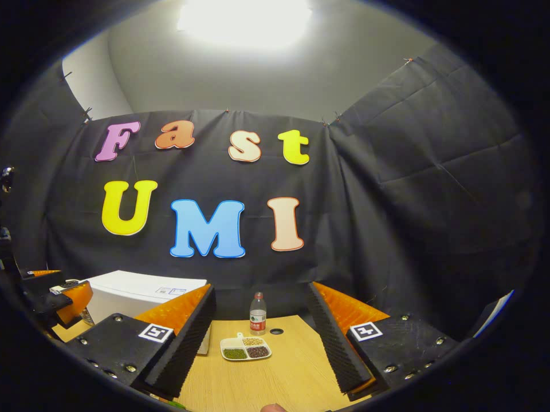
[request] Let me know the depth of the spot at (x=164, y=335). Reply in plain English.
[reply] Estimated at 5.4cm.
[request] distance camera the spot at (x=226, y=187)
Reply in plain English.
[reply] It's about 88.6cm away.
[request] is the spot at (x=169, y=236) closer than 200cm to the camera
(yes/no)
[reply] yes
